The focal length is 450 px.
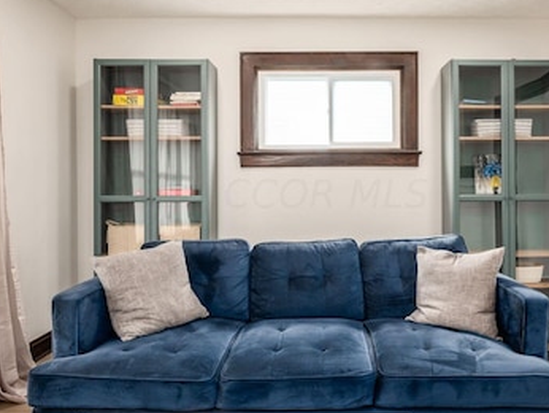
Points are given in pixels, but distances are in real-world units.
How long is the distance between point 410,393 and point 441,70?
2.62m

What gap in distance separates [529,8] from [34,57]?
366cm

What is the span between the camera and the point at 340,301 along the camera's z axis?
2.58 metres

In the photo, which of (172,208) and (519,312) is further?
(172,208)

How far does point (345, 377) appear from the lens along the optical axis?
1889mm

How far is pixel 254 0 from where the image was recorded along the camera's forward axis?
10.8 ft

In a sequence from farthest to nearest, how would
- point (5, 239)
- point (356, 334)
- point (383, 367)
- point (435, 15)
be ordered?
point (435, 15) → point (5, 239) → point (356, 334) → point (383, 367)

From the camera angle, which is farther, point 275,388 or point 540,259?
point 540,259

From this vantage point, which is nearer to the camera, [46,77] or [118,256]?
[118,256]

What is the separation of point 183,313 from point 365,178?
1.85 meters

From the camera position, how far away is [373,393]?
6.26 feet

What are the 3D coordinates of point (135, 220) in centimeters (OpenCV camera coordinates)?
(-103, 10, 359)

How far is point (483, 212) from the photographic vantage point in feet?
11.2

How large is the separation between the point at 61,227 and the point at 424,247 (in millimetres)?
2707

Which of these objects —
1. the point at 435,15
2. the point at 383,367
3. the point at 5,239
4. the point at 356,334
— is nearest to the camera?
the point at 383,367

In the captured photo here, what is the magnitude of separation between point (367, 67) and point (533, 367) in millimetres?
2544

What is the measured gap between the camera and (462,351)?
1.96 m

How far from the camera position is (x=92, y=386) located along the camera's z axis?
2.01 m

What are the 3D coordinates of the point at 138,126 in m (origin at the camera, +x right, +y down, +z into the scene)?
(-0.99, -0.61, 3.52)

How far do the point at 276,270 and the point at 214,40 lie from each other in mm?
2082

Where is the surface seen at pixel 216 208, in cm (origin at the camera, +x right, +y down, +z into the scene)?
(-44, 1, 374)

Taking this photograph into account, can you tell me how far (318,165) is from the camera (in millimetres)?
3639

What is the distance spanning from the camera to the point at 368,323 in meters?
2.49
